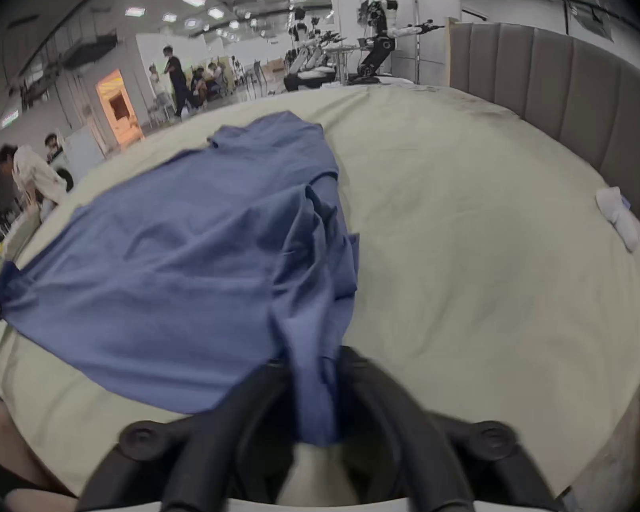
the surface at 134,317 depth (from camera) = 10.9 centimeters
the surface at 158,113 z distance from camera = 428.5 centimeters
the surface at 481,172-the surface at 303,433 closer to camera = The surface at 303,433
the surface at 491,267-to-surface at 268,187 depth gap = 7.9 centimeters
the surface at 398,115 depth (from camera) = 35.5 centimeters
